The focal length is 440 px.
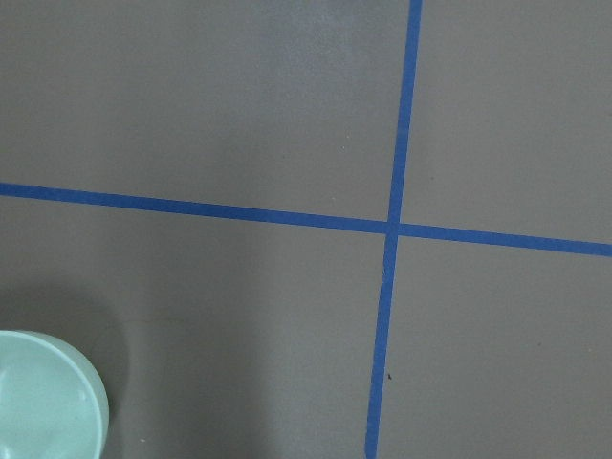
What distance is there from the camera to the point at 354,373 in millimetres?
365

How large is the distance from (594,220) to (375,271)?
191 millimetres

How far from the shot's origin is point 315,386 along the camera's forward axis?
364 mm

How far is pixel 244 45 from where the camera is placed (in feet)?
1.189

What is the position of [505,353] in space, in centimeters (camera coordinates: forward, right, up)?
(36.9, 16.7, -10.5)

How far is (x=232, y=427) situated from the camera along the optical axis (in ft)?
1.185

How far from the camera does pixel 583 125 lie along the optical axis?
0.372 m

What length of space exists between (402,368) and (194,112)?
0.892 feet

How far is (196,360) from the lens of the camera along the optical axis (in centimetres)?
36.0

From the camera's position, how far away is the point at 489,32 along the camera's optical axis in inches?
14.55

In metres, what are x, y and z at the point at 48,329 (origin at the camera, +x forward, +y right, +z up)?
(0.356, -0.209, -0.082)

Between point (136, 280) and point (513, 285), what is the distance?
312 mm

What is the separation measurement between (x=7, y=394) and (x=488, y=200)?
0.418 m

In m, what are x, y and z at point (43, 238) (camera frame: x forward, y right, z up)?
(0.356, -0.212, -0.009)

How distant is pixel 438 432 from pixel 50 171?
384 mm

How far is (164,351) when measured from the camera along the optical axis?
359 millimetres

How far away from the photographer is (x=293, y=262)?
363 mm

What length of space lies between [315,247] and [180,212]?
114mm
